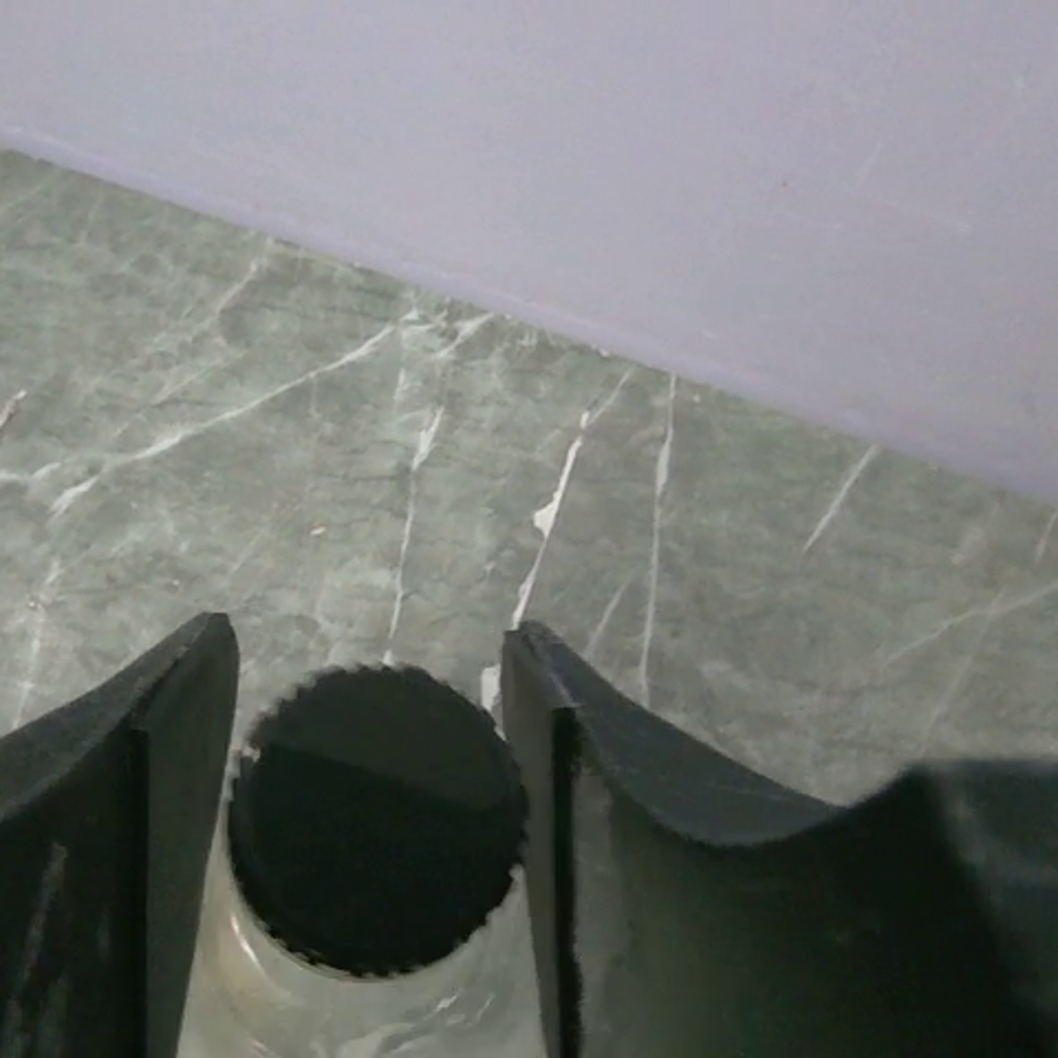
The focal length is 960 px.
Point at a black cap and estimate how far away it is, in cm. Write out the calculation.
Location: (380, 823)
Endpoints: (375, 666), (375, 979)
Size in pixels = 979 − 666 = 313 px
True size ≈ 2.8 cm
Depth = focal length × true size / size in pixels = 960 × 2.8 / 313 = 8.6 cm
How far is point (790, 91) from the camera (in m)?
0.308
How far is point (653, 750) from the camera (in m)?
0.091
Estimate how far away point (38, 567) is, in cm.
36.2
